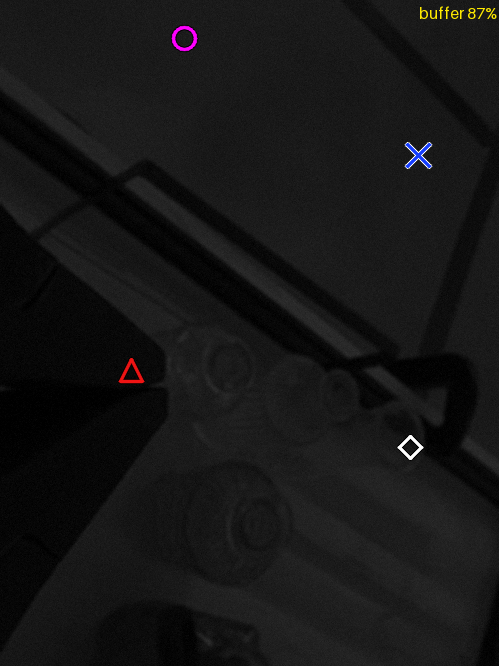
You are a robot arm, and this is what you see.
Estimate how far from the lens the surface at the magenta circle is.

I'd say 175.2 centimetres.

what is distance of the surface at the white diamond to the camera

Its depth is about 58.2 centimetres.

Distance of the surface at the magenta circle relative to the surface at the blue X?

Approximately 69.1 centimetres.

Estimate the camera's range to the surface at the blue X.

Roughly 213.2 centimetres from the viewpoint.

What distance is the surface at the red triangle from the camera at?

Estimated at 9.2 centimetres.

